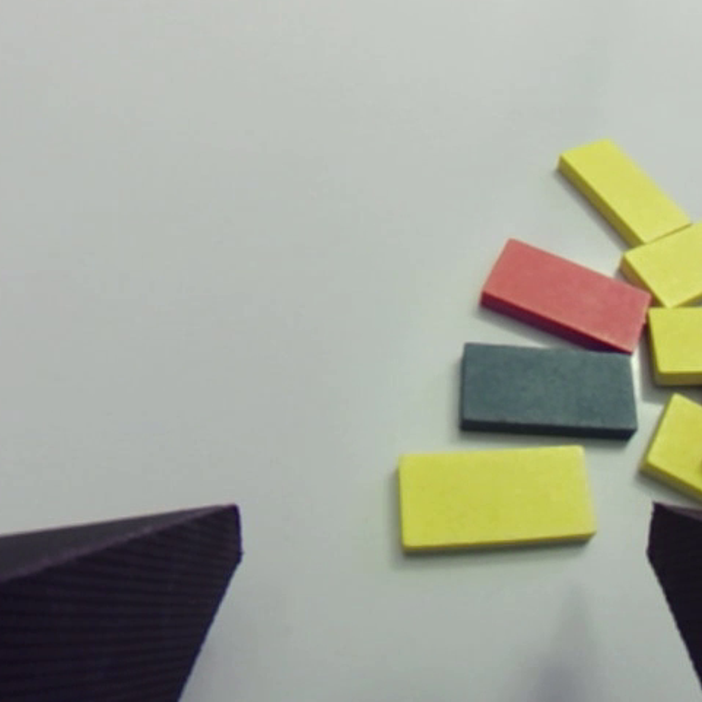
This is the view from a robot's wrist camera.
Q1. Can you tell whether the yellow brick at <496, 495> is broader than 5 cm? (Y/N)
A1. N

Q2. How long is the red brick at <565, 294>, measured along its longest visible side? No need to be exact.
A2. Probably 4 cm.

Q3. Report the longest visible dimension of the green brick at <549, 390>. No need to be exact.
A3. That's around 4 cm.

